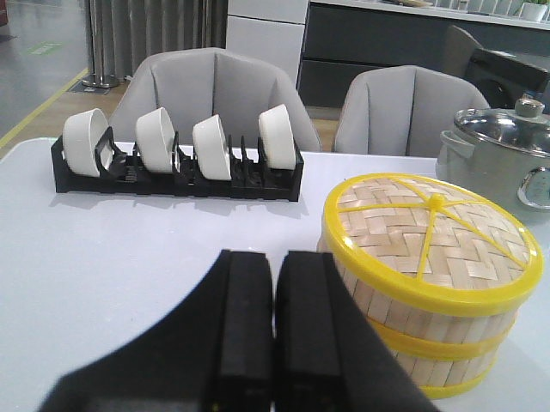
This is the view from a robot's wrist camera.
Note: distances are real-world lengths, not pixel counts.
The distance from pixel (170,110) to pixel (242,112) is 172 millimetres.
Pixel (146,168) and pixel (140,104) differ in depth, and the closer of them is pixel (146,168).
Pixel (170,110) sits 1001 millimetres from the camera.
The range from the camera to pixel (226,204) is 714 millimetres.
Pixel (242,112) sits 1036 millimetres from the camera.
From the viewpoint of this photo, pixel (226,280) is 97 millimetres away.
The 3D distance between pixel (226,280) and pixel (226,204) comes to 621 millimetres.
